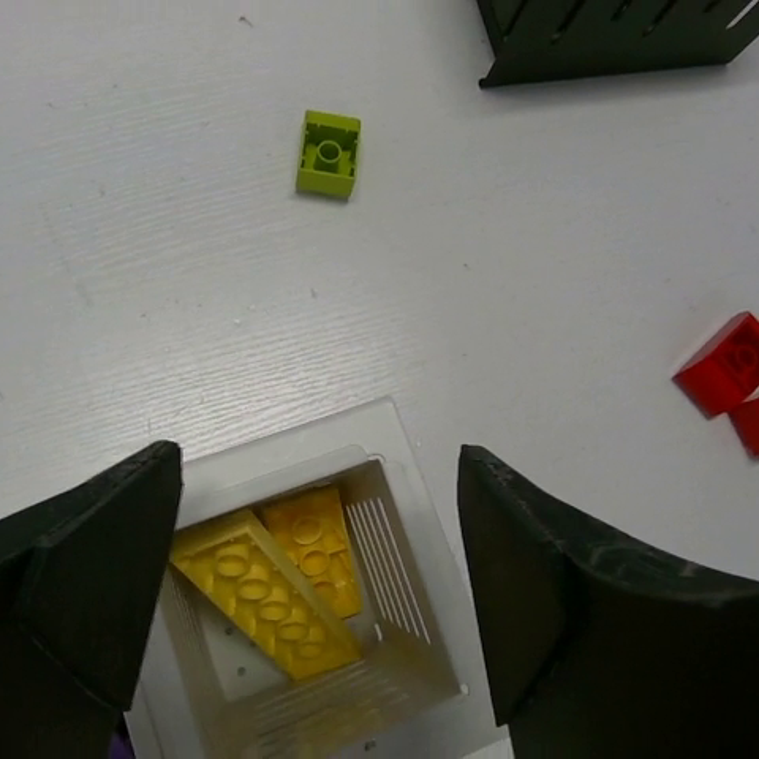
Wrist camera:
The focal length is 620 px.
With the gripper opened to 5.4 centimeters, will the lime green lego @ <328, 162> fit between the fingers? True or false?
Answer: True
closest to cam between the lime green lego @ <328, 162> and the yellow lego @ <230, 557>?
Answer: The yellow lego
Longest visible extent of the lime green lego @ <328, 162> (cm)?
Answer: Approximately 4.4 centimeters
